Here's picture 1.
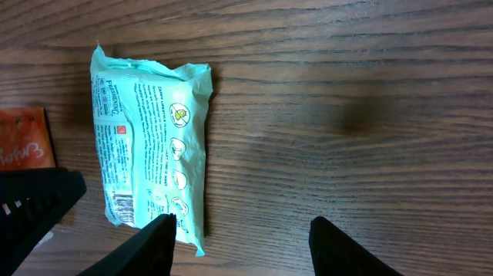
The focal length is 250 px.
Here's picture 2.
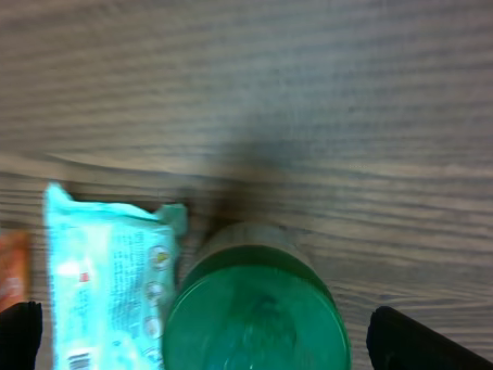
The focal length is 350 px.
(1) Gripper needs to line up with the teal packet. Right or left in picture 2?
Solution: Left.
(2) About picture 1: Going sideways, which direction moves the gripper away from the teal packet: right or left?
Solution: Right.
